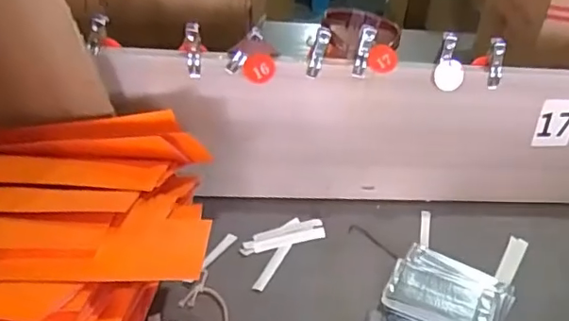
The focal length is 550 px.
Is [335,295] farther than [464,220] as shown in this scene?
No

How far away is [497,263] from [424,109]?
0.209 metres

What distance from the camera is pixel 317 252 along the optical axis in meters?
0.662

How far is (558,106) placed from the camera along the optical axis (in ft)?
2.112

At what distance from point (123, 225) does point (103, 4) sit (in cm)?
43.6

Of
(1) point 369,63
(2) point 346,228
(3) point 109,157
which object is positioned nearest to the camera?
(3) point 109,157

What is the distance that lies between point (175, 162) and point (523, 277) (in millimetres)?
422

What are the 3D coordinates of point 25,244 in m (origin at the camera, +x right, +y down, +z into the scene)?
(-0.192, 0.063, 0.433)

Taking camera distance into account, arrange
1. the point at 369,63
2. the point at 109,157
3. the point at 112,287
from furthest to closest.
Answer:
the point at 369,63, the point at 109,157, the point at 112,287

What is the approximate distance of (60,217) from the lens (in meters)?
0.470

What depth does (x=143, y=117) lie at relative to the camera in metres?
0.565

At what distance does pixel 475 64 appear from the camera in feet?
2.042

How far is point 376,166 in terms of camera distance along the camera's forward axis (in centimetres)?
70.4

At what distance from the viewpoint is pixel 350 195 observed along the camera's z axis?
2.381ft

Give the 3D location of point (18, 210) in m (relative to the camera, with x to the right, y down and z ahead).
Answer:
(-0.212, 0.040, 0.466)

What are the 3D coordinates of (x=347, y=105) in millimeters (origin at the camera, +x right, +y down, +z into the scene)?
(75, -64, 640)

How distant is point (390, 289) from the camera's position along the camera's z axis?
0.606 meters

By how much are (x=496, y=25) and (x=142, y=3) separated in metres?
0.574

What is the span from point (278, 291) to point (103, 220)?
223 mm

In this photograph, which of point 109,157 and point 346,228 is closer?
point 109,157

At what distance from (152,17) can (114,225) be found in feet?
1.387

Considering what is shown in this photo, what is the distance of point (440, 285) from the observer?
596mm

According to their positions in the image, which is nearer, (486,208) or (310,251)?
(310,251)
